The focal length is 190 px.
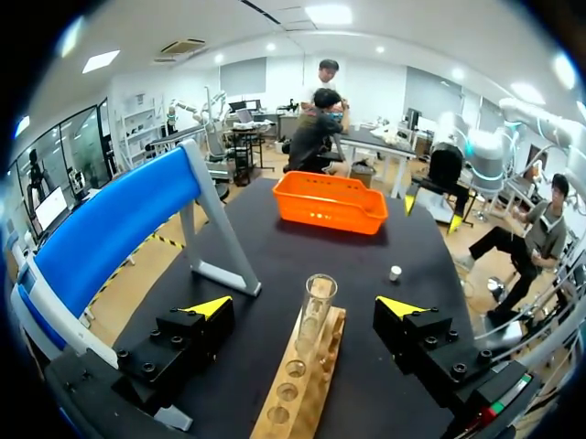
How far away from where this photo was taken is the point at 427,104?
139.16 inches

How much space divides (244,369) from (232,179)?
2.563 metres

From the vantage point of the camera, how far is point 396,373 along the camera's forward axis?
0.217 meters

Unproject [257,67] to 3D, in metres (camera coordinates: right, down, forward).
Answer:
(-1.256, -4.550, 3.947)

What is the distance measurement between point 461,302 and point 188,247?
0.594m

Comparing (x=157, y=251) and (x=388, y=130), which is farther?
(x=388, y=130)

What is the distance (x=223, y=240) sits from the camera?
0.886 feet

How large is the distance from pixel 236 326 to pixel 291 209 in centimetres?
31.4

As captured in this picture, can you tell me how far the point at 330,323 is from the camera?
0.933ft

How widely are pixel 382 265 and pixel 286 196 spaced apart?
0.919 ft

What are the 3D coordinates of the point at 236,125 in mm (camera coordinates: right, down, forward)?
(-752, -1181, 1911)

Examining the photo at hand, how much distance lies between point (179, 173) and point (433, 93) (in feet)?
19.236

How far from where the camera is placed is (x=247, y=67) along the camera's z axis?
13.037ft

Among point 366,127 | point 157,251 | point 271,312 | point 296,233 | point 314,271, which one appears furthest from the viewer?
point 366,127

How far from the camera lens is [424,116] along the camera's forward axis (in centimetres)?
376.3

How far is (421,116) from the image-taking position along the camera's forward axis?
3.786 metres

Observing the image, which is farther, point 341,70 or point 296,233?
point 341,70

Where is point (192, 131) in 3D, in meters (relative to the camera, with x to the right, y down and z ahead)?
(-1.799, -1.604, 2.528)

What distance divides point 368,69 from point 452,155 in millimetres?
5173

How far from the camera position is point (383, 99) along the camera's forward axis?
3.841 m

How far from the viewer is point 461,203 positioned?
281 mm

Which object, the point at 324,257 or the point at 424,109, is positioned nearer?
the point at 324,257

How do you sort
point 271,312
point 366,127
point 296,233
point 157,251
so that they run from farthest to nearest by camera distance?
point 366,127, point 157,251, point 296,233, point 271,312
